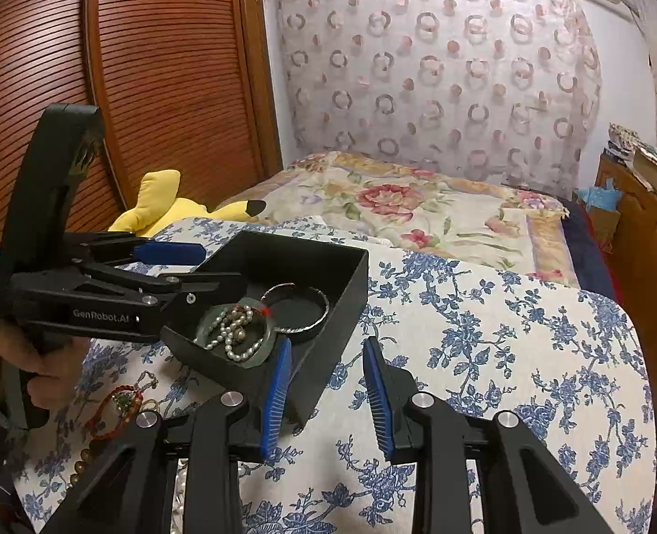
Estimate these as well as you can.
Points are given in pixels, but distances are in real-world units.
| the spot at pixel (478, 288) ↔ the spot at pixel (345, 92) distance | 200.3 cm |
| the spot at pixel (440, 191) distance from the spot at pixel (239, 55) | 106.7 cm |
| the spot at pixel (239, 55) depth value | 96.5 cm |
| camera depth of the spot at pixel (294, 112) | 203.8 cm |
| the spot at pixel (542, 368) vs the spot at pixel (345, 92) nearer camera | the spot at pixel (542, 368) |
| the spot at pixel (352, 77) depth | 170.1 cm |
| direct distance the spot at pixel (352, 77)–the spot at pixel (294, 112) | 56.1 cm |
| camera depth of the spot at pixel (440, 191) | 109.6 cm |
